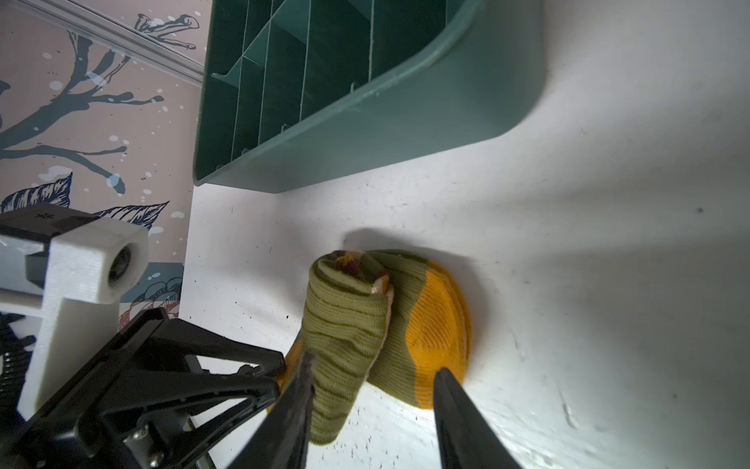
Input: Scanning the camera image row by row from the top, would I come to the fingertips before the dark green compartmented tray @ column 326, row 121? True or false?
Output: False.
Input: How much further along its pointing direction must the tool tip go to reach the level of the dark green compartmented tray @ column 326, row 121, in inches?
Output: 2.4 inches.
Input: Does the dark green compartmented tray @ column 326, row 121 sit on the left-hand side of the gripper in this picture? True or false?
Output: True.
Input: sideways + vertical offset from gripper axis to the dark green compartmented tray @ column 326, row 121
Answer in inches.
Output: 0.7 inches left, then 3.0 inches up.
